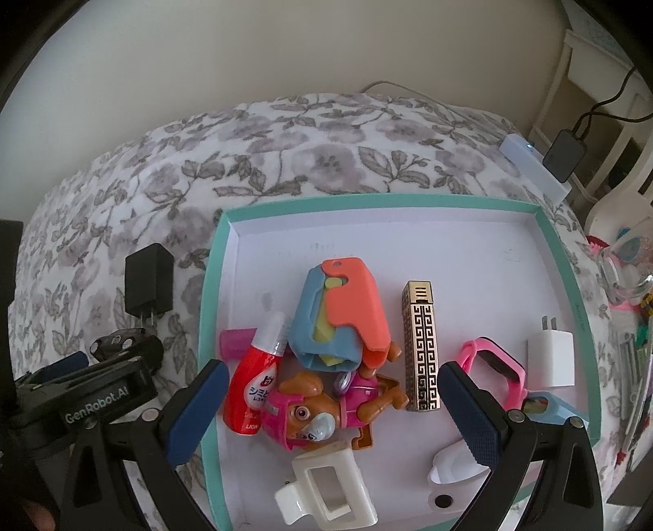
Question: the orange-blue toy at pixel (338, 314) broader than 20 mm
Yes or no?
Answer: Yes

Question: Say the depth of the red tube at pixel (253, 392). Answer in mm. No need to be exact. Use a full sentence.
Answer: Relative to the camera, the red tube at pixel (253, 392) sits at a depth of 124 mm.

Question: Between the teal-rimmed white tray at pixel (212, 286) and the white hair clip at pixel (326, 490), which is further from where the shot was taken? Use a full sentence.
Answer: For the white hair clip at pixel (326, 490) versus the teal-rimmed white tray at pixel (212, 286), the deeper object is the teal-rimmed white tray.

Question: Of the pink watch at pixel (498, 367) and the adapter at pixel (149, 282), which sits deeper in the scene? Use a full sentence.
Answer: Of the pink watch at pixel (498, 367) and the adapter at pixel (149, 282), the one farther from the camera is the adapter.

